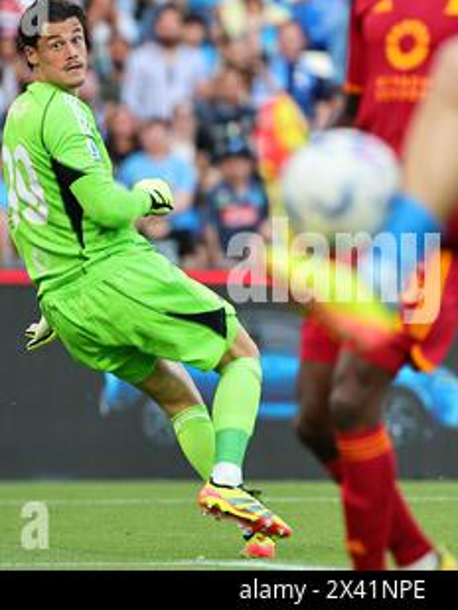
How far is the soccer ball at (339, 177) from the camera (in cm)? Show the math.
Edge pixels: (279, 183), (399, 183)
Real span ≈ 31.9 cm
Apparent span = 399 − 279 = 120 px
Focal length ≈ 2040 px
Depth = focal length × real span / apparent span = 2040 × 31.9 / 120 = 542.3 cm
